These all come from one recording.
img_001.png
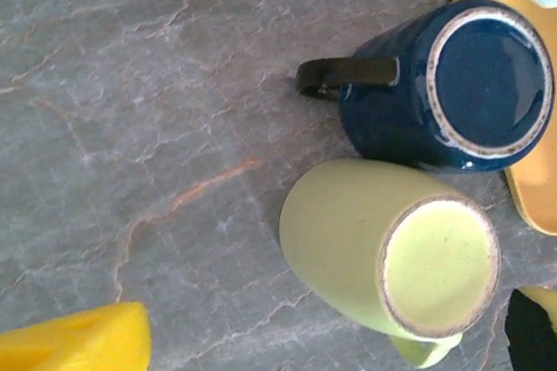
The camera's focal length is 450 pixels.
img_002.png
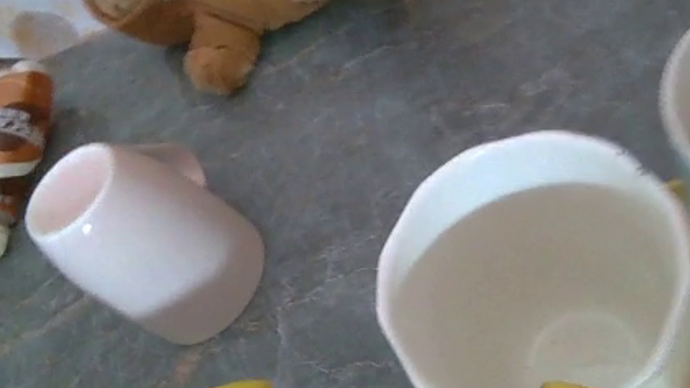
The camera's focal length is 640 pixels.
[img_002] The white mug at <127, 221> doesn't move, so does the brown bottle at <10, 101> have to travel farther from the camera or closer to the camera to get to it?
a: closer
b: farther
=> a
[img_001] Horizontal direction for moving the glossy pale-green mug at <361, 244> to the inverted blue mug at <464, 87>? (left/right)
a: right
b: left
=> a
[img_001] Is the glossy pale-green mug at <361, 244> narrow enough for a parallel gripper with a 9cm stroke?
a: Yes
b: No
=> a
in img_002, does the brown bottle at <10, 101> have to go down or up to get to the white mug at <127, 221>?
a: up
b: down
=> b
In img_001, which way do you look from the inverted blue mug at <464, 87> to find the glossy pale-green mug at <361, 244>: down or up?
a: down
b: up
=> a
